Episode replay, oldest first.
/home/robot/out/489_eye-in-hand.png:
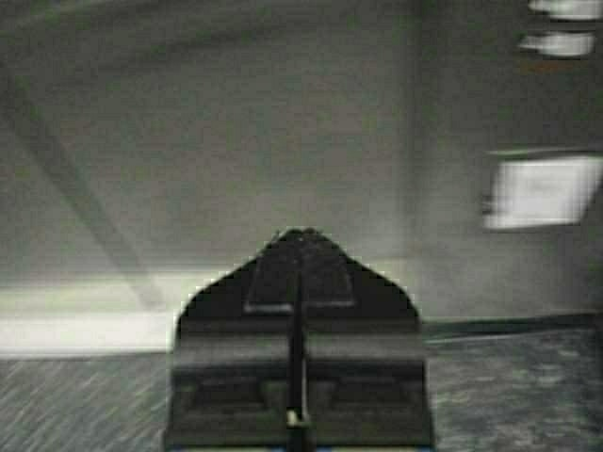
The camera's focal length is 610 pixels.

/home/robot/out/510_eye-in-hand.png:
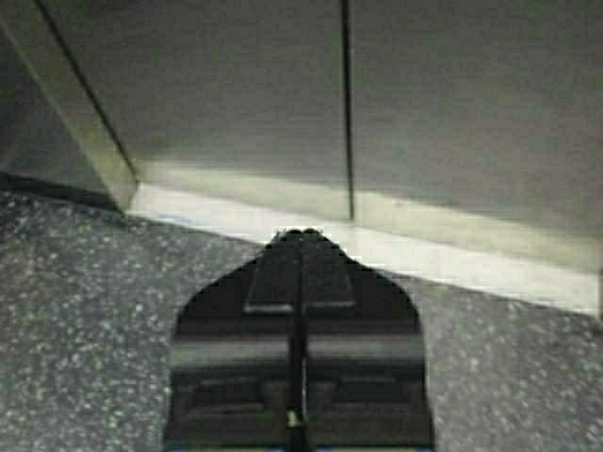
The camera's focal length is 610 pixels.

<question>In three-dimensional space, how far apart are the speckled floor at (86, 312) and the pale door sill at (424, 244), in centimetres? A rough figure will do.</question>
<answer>54 centimetres</answer>
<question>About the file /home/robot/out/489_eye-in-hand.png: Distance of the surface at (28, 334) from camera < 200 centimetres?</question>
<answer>Yes</answer>
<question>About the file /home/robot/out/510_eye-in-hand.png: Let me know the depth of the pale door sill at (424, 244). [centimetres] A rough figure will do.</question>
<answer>93 centimetres</answer>
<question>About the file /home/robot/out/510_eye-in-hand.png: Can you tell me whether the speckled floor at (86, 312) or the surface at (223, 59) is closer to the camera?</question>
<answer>The surface at (223, 59)</answer>
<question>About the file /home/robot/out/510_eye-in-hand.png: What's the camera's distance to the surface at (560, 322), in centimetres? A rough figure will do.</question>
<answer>86 centimetres</answer>
